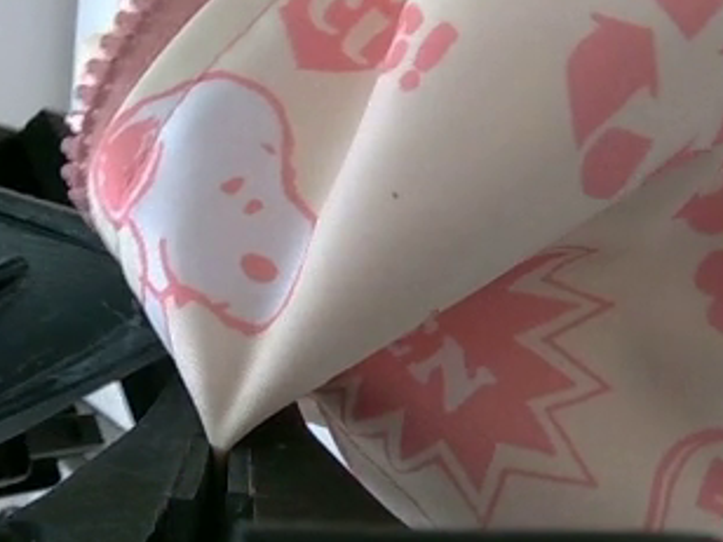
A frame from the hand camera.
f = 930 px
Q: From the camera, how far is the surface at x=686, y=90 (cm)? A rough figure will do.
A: 12 cm
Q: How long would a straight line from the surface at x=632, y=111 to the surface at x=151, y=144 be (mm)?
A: 63 mm
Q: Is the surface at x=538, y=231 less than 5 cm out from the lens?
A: no
